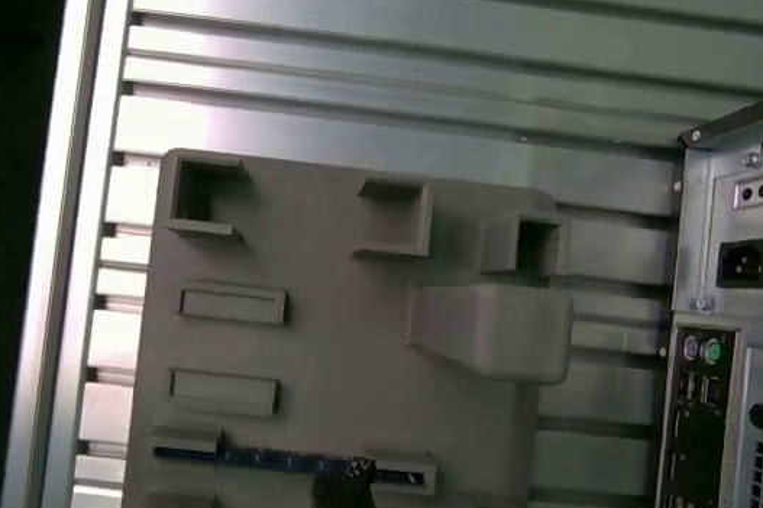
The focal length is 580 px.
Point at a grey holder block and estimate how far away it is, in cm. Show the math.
Location: (504, 332)
Endpoints: (485, 376), (493, 284)
Span in the image = √((493 − 485)² + (376 − 284)²) = 92 px
True span ≈ 2.8 cm
Distance from the camera = focal length × true span ÷ span in the image = 580 × 2.8 ÷ 92 = 17.7 cm
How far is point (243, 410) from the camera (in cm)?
29.4
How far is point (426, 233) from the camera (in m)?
0.27
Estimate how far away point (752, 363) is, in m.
0.25
